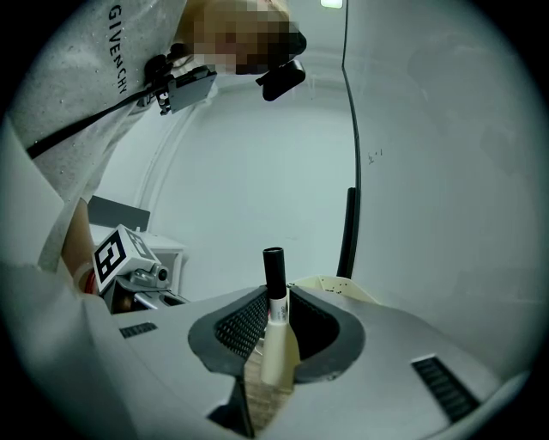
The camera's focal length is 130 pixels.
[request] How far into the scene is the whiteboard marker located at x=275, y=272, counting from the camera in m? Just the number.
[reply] 0.09
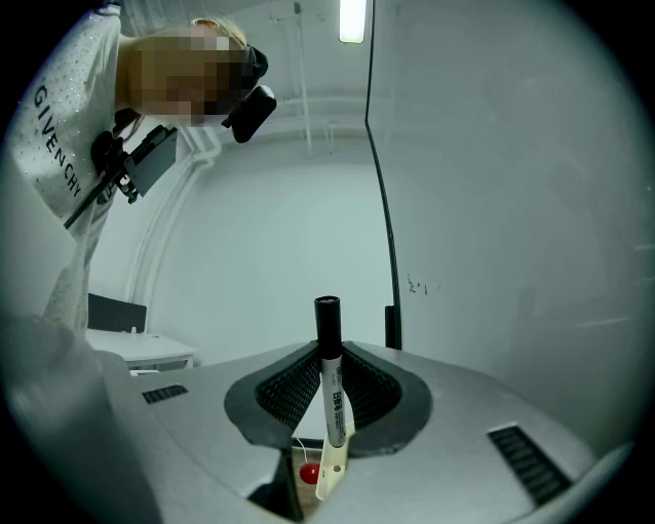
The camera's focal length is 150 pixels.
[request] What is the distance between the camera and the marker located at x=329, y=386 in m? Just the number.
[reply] 0.10
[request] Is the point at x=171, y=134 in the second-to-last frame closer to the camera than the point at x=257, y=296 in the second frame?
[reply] no
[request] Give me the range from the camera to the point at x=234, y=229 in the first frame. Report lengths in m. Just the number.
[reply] 1.37
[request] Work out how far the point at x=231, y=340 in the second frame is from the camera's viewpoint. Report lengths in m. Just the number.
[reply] 1.18
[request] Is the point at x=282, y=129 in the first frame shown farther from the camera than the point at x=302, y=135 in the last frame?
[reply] no
